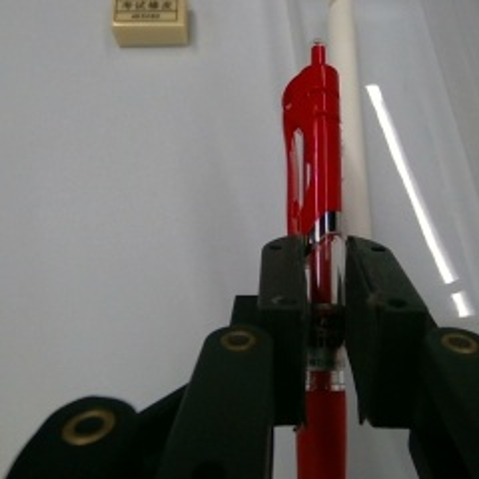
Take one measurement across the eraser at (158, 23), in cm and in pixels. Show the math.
Physical span: about 3.3 cm
Edge pixels: (112, 23), (188, 23)
Span in pixels = 188 - 112 = 76 px
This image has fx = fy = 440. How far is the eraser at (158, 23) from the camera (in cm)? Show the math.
Depth = focal length * physical span / span in pixels = 440 * 3.3 / 76 = 19.1 cm
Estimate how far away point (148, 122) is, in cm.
18.7
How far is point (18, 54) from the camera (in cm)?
19.6
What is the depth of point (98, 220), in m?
0.17
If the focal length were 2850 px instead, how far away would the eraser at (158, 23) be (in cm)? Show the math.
Depth = focal length * physical span / span in pixels = 2850 * 3.3 / 76 = 123.8 cm
